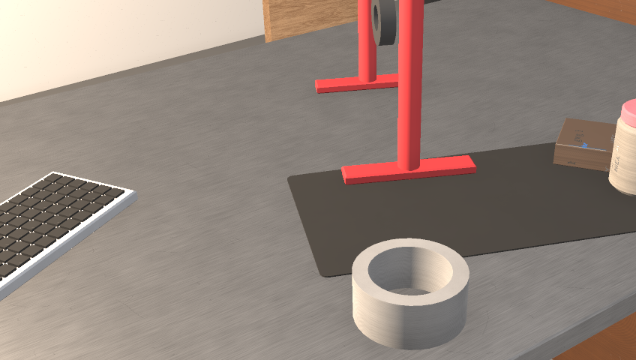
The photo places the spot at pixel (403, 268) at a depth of 763 millimetres.
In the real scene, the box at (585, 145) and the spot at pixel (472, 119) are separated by 187 millimetres, point to point.
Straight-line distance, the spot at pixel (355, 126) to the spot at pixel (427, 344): 469 millimetres.
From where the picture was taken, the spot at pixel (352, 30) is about 1477 millimetres away.
